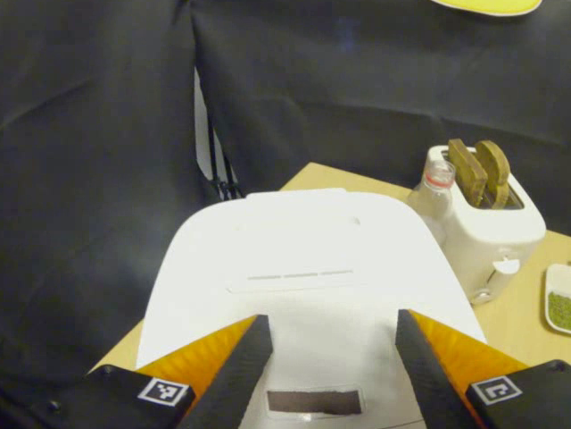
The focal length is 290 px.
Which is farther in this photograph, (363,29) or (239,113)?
(239,113)

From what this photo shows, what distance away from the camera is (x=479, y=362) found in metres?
0.08

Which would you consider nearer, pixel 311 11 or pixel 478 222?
pixel 478 222

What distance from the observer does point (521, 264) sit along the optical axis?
10.61 inches

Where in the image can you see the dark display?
(315, 400)

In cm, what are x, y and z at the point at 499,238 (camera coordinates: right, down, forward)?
(23.4, 3.4, 25.1)

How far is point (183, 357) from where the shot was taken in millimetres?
106

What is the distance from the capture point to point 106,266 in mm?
606

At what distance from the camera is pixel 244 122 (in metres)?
0.60

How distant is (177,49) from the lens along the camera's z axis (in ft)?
1.76

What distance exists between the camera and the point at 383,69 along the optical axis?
400 mm

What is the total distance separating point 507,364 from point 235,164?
69.6cm

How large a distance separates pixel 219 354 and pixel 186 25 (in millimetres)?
703

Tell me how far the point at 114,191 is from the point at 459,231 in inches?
26.32

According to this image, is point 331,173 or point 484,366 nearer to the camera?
point 484,366

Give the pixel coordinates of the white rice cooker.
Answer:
(305, 267)

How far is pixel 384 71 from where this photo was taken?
15.80 inches

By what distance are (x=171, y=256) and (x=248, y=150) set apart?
0.47 meters

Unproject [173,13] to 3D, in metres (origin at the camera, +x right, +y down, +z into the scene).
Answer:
(-0.295, -0.520, 0.477)
